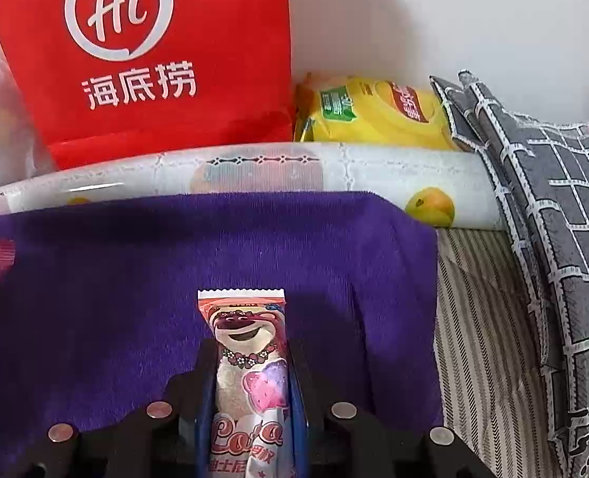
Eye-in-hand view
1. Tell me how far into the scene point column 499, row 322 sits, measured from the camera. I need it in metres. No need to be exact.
Approximately 0.18 m
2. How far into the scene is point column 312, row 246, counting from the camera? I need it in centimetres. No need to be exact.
Approximately 20 cm
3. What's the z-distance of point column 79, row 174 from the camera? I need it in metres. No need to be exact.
Approximately 0.20 m
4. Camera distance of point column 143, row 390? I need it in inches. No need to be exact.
Approximately 5 in
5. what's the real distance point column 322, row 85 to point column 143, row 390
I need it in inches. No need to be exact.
Approximately 11 in
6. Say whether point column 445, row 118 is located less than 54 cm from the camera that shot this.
Yep
